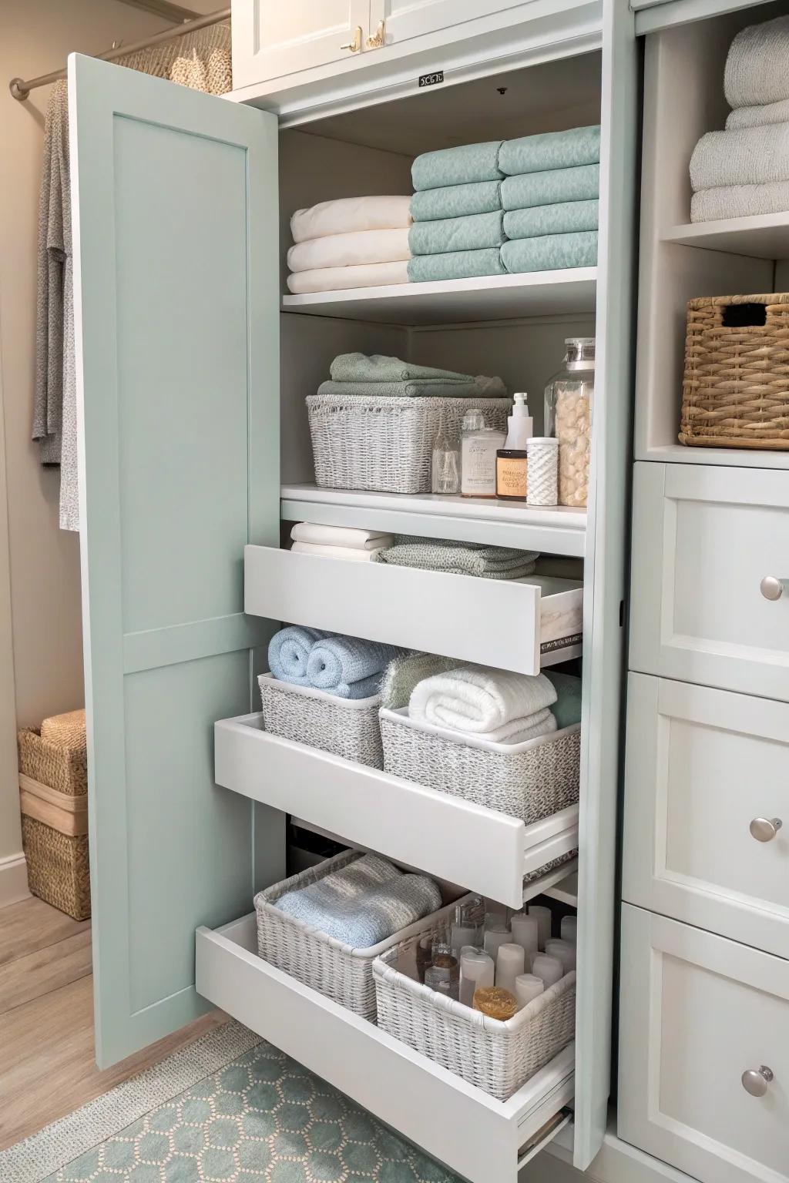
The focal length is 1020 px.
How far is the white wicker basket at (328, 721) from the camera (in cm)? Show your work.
Endpoints: (261, 710), (381, 735)
Real span ≈ 21.0 cm
Span in the image = sqrt((381 - 261)^2 + (735 - 710)^2) = 123 px
Depth = focal length * real span / span in the image = 1020 * 21.0 / 123 = 174.1 cm
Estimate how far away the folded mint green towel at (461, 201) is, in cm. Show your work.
Endpoints: (409, 209), (500, 195)
Real span ≈ 14.3 cm
Span in the image = sqrt((500 - 409)^2 + (209 - 195)^2) = 92 px
Depth = focal length * real span / span in the image = 1020 * 14.3 / 92 = 158.5 cm
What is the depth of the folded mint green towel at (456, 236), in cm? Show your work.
Endpoints: (408, 241), (503, 228)
Real span ≈ 15.0 cm
Span in the image = sqrt((503 - 408)^2 + (241 - 228)^2) = 96 px
Depth = focal length * real span / span in the image = 1020 * 15.0 / 96 = 159.4 cm
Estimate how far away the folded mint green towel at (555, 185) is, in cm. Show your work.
Endpoints: (500, 195), (599, 181)
Real span ≈ 14.5 cm
Span in the image = sqrt((599 - 500)^2 + (195 - 181)^2) = 100 px
Depth = focal length * real span / span in the image = 1020 * 14.5 / 100 = 147.9 cm
